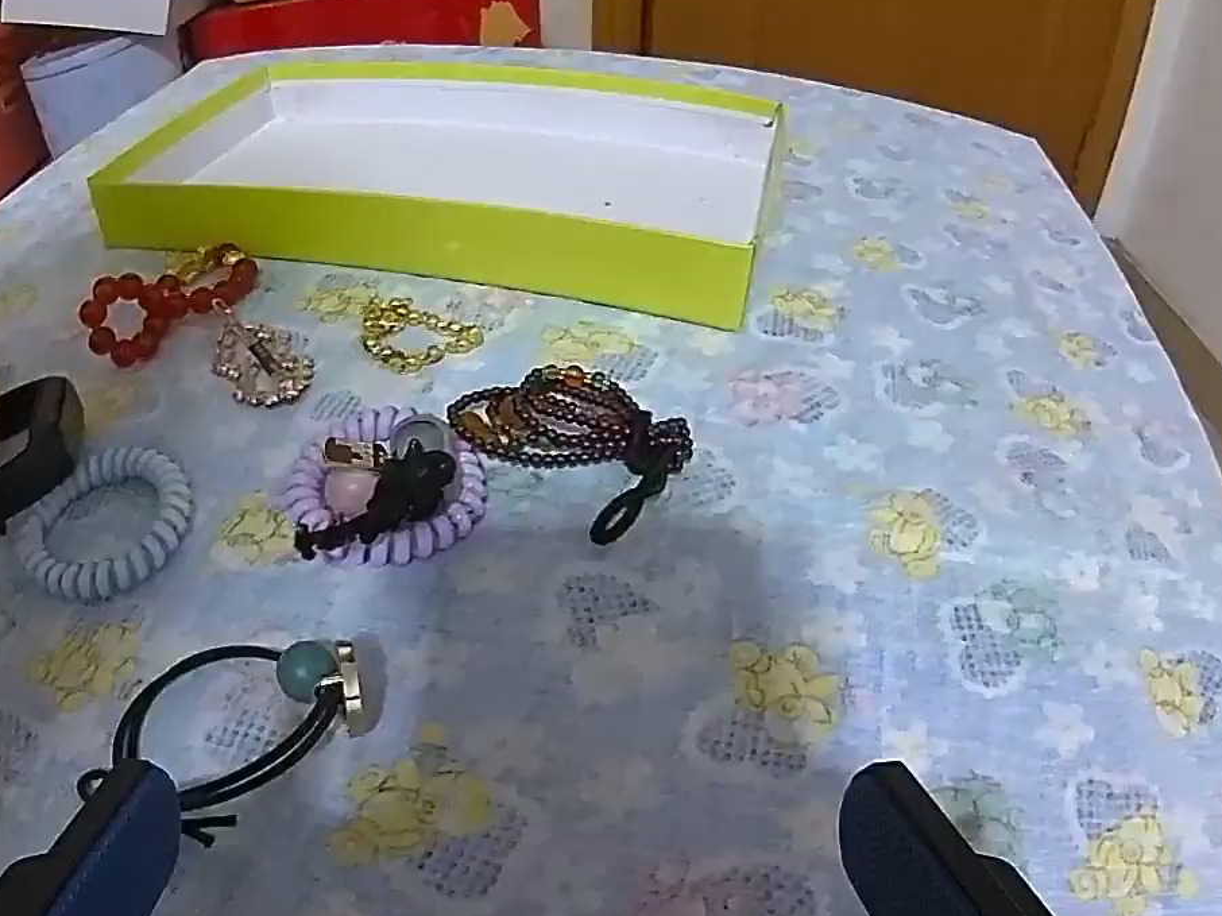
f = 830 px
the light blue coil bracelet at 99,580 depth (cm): 19.5
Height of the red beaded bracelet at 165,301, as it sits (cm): 2.6
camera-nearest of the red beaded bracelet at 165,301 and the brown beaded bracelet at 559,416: brown beaded bracelet
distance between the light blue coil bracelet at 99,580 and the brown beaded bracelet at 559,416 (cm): 13.0
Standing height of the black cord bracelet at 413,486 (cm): 1.9
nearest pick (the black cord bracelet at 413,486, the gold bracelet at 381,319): black cord bracelet
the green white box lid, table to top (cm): 3.2
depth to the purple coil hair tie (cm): 21.0
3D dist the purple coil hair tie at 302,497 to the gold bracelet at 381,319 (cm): 8.9
